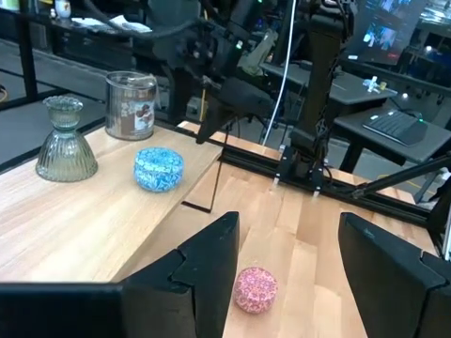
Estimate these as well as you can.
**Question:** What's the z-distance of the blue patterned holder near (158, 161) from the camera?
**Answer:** Roughly 39.0cm.

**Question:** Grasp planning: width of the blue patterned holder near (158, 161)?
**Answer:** Roughly 6.1cm.

